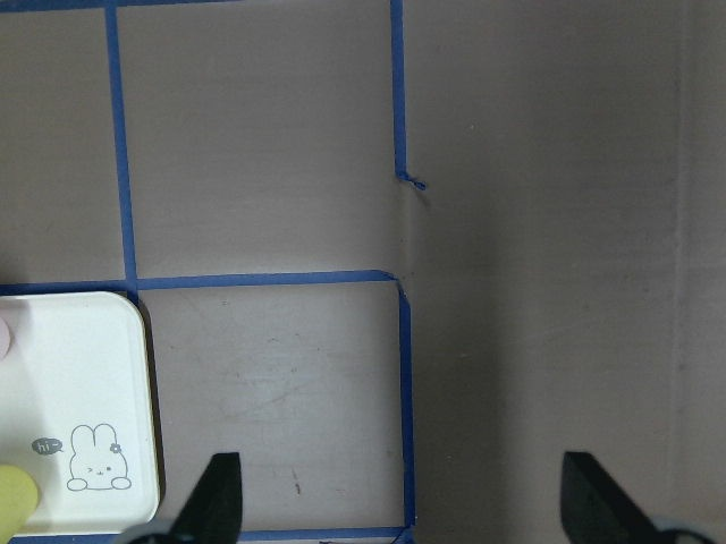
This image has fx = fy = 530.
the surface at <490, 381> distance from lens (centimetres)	47.1
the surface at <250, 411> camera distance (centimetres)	47.6
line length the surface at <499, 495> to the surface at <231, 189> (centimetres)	36.6
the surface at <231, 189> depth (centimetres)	45.5
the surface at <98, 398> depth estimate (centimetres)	47.3
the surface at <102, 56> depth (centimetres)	44.4
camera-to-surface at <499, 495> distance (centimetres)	48.3
